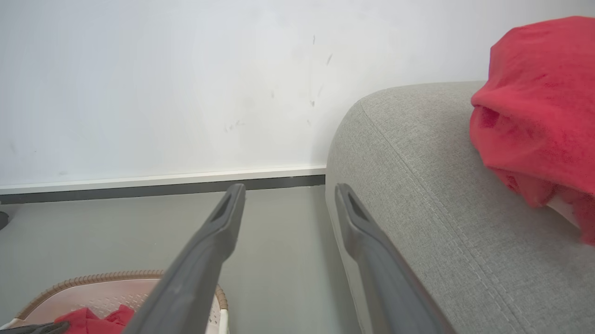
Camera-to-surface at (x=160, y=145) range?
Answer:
52.9 centimetres
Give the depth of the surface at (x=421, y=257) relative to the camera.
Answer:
18.0 centimetres
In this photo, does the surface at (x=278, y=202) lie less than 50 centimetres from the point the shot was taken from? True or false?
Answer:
false
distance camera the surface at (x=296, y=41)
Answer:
41.5 centimetres
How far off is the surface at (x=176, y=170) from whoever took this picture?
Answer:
57.5 centimetres
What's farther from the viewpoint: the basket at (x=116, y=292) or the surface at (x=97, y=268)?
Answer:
the surface at (x=97, y=268)
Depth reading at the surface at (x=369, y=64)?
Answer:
44.9 centimetres
